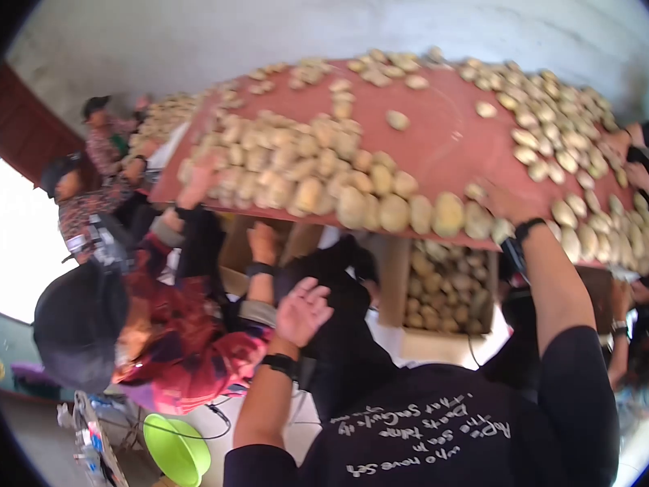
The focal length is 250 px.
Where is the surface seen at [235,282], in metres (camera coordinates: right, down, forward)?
(-0.383, 0.165, 1.013)

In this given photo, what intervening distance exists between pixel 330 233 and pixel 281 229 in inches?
11.92

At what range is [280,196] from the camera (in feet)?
1.910

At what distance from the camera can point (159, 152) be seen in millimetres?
1085

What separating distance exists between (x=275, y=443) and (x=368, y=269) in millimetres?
669

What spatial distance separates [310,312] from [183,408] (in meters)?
0.321

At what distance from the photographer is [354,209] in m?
0.540

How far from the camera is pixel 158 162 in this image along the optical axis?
3.405ft

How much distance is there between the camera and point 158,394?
1.012 feet

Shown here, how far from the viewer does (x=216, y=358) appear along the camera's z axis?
432 millimetres

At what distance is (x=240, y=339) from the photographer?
0.504 m

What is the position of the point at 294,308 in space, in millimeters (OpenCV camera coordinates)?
(-59, 126, 476)

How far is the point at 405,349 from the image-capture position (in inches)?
26.20

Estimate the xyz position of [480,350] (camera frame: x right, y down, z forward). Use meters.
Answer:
(0.439, 0.310, 0.562)

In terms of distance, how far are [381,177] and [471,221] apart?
0.777 feet

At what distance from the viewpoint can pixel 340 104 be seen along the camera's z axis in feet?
2.350

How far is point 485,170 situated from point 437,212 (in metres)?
0.215
